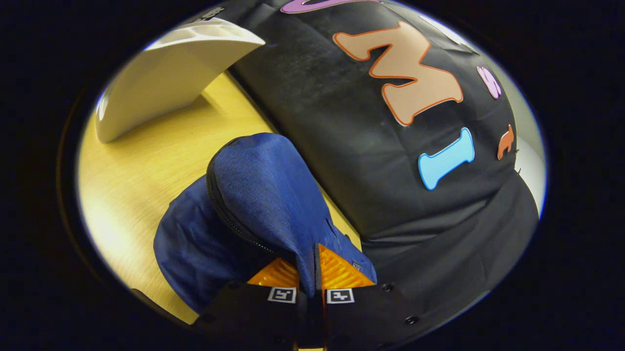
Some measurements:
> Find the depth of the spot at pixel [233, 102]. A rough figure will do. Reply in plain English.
From where the picture was taken, the spot at pixel [233, 102] is about 32 cm away.
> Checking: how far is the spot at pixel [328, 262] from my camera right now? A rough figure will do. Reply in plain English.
The camera sees the spot at pixel [328, 262] at a depth of 10 cm.
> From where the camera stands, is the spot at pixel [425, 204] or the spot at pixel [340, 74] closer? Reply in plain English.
Weighing the spot at pixel [425, 204] against the spot at pixel [340, 74] for camera distance, the nearer is the spot at pixel [340, 74].
